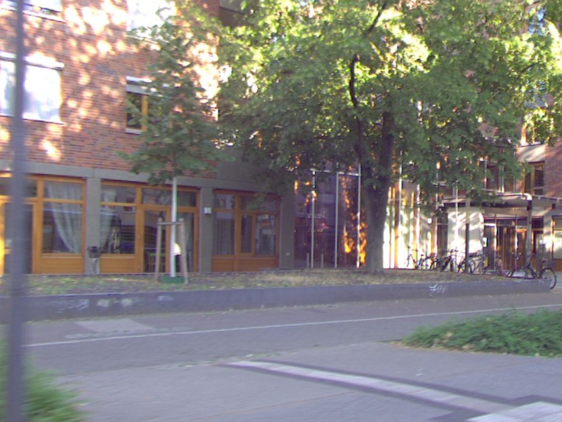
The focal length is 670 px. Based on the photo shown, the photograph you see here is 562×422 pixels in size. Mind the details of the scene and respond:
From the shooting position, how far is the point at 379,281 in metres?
16.3

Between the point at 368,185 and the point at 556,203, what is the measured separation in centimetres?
1618

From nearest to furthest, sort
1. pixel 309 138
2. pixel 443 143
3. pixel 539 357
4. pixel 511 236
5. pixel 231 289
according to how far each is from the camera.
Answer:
pixel 539 357 < pixel 231 289 < pixel 443 143 < pixel 309 138 < pixel 511 236

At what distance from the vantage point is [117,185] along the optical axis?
2526 centimetres

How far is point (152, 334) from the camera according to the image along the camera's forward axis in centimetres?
978

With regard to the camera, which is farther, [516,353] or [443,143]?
[443,143]

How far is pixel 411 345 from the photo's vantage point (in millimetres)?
8715

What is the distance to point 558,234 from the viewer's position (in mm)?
38190

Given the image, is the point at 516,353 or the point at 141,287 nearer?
the point at 516,353

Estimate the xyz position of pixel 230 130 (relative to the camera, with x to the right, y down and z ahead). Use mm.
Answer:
(-1435, -2247, 19967)

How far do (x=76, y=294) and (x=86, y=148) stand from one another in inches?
422

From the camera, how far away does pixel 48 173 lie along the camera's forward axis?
69.5 ft

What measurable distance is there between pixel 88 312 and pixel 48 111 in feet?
36.2

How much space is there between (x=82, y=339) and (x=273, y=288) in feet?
17.8

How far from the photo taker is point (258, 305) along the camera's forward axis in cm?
1397

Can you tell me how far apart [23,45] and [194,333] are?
21.7ft

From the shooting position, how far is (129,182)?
74.4 feet

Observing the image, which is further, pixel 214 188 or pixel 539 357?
pixel 214 188

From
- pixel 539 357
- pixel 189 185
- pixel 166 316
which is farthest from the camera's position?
pixel 189 185

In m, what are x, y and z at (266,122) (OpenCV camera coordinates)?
(-0.44, -2.91, 23.40)

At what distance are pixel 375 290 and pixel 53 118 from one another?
11.5 m

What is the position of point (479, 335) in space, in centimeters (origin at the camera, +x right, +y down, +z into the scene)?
(256, 155, 835)

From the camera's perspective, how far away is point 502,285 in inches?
739
